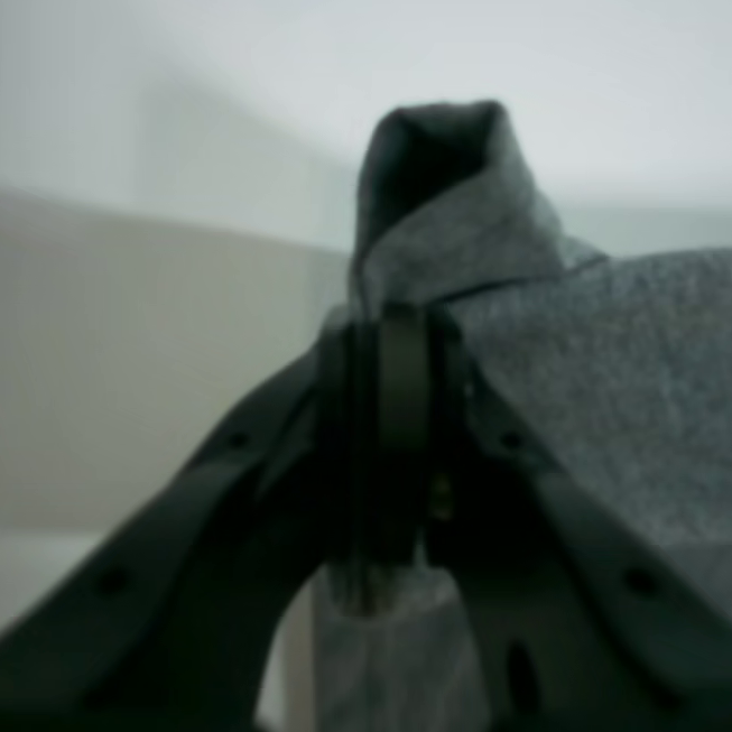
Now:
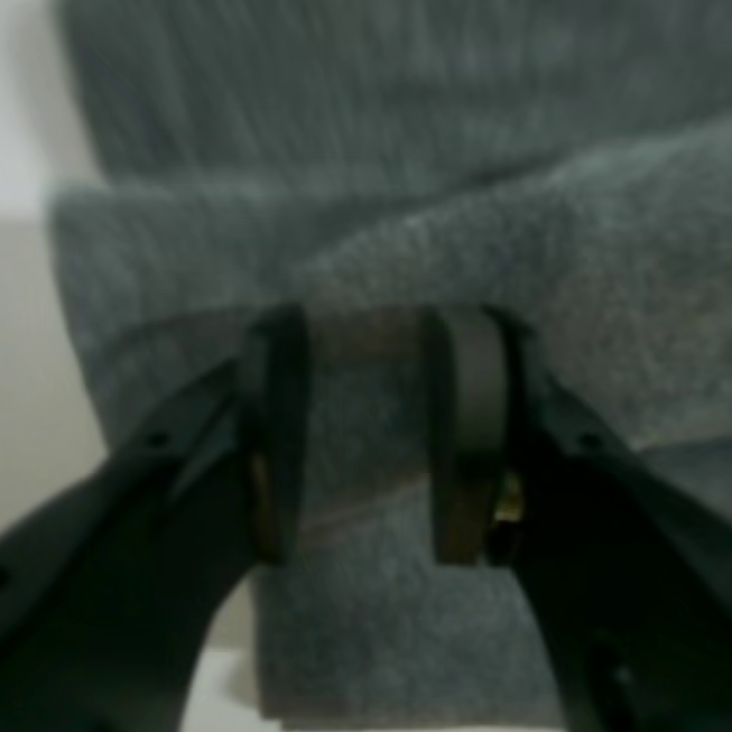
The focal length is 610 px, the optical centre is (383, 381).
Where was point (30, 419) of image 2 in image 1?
out of view
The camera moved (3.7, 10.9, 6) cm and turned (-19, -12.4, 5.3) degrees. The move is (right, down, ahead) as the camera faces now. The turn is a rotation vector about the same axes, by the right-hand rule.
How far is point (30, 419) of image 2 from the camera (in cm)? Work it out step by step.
In image 1: out of view, so can't triangulate
Estimated depth: about 14.8 cm
